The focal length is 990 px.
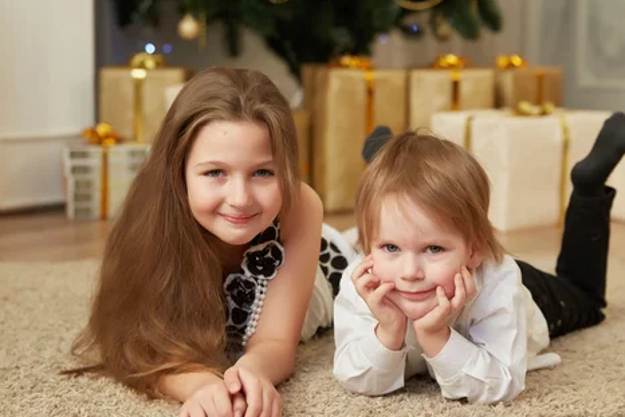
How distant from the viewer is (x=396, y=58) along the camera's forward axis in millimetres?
3971

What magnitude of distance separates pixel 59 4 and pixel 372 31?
0.95m

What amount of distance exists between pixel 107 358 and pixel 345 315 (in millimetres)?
335

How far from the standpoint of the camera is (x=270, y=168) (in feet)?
4.21

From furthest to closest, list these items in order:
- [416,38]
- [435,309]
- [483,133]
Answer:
[416,38], [483,133], [435,309]

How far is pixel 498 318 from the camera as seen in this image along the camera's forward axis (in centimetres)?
128

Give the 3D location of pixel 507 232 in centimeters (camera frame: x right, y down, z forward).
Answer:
(52, 6, 263)

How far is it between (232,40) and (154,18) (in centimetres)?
25

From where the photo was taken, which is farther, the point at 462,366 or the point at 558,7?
the point at 558,7

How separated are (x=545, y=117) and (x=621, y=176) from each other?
0.28 metres

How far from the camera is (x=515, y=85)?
3.04 m

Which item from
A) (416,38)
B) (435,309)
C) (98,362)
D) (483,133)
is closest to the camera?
(435,309)

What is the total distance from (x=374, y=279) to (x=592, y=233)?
23.8 inches

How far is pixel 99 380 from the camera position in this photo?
4.47 feet

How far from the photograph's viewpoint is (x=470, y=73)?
2.95m

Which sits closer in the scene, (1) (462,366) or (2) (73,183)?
(1) (462,366)

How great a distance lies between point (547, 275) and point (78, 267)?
1058 mm

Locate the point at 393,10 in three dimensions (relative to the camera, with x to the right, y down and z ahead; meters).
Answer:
(0.24, -0.59, 2.91)

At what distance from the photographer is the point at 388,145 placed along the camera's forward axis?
1274 millimetres

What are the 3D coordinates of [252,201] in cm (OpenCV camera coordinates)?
(-8, -1, 126)

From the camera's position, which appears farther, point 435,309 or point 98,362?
point 98,362

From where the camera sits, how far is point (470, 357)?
124 centimetres

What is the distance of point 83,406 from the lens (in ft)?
4.11
